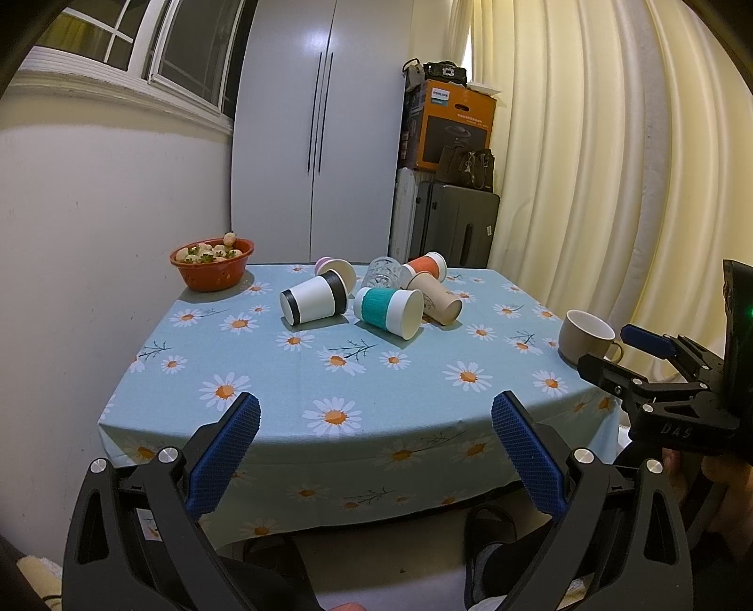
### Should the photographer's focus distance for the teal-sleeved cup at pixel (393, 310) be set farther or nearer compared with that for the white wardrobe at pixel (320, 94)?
Nearer.

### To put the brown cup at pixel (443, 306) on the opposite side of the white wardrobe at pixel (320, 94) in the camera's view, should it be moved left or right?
Left.

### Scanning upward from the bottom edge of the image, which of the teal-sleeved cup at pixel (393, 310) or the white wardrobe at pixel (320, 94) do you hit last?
The white wardrobe.

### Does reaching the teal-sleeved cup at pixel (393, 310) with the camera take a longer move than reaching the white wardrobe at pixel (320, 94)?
No.

